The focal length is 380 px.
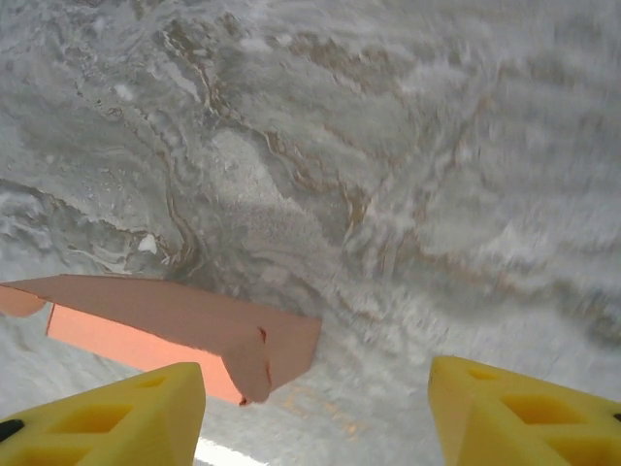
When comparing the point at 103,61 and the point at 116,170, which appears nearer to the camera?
the point at 116,170

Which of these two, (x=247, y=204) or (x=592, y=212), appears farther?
(x=247, y=204)

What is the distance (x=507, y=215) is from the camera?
0.892 feet

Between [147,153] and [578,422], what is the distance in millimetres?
400

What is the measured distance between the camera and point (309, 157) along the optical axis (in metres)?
0.328

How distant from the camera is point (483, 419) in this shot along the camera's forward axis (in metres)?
0.066

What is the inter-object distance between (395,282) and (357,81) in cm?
17.8

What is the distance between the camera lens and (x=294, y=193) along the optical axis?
325 millimetres

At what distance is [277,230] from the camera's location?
1.057 ft

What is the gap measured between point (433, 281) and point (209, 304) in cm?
16.1

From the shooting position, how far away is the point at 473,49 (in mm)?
306

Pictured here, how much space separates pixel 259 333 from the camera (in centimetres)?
19.9

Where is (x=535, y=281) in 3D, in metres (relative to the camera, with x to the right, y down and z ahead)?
(0.153, 0.033, 0.258)

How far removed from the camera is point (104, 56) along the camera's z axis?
0.432 metres

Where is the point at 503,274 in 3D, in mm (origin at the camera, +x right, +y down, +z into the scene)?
(134, 29, 265)

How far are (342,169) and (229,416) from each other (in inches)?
8.64

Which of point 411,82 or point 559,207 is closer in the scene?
point 559,207
